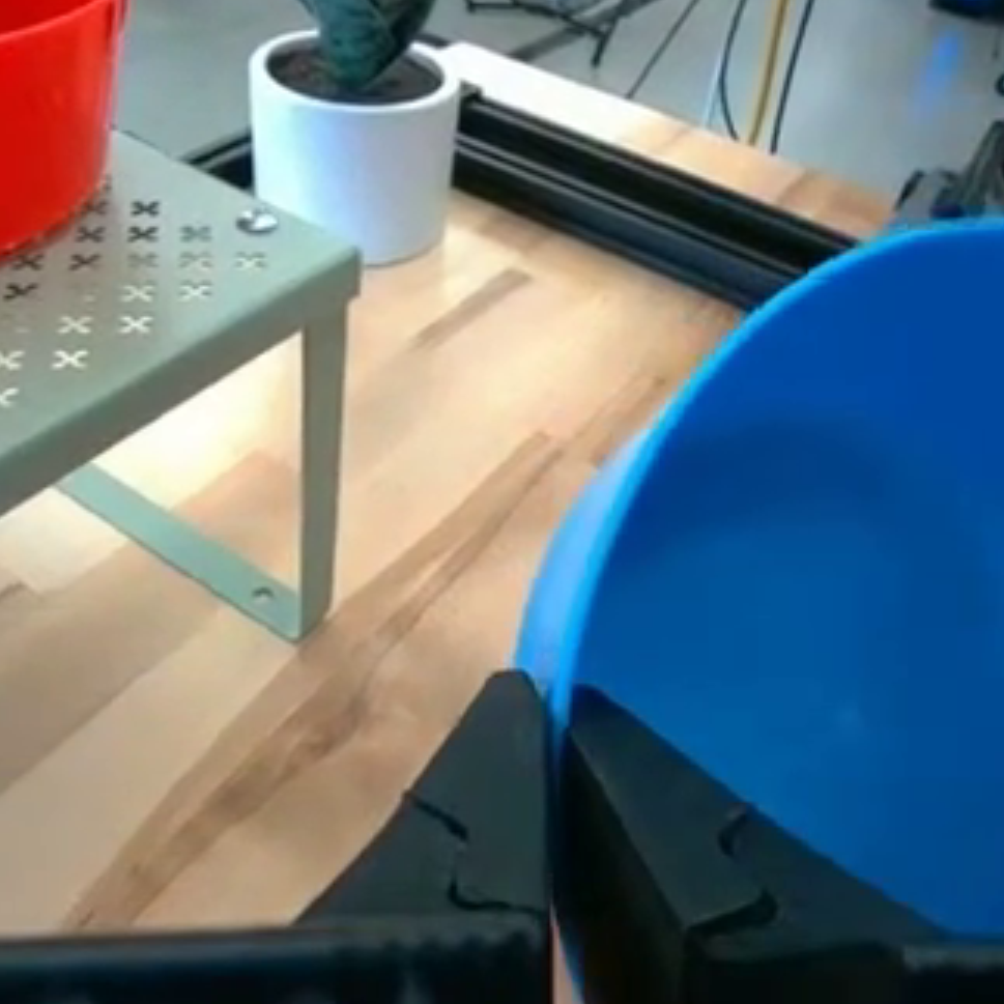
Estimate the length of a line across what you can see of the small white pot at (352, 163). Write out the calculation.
Real size ≈ 9.2 cm
Opposite edges: (254, 138), (452, 159)
Apparent size = √((452 − 254)² + (159 − 138)²) = 199 px
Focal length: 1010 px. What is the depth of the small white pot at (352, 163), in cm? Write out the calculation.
Depth = focal length × real size ÷ apparent size = 1010 × 9.2 ÷ 199 = 46.7 cm
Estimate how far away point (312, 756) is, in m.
0.289
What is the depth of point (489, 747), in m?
0.086
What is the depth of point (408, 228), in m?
0.481
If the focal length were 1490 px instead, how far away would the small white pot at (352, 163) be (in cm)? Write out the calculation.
Depth = focal length × real size ÷ apparent size = 1490 × 9.2 ÷ 199 = 68.9 cm
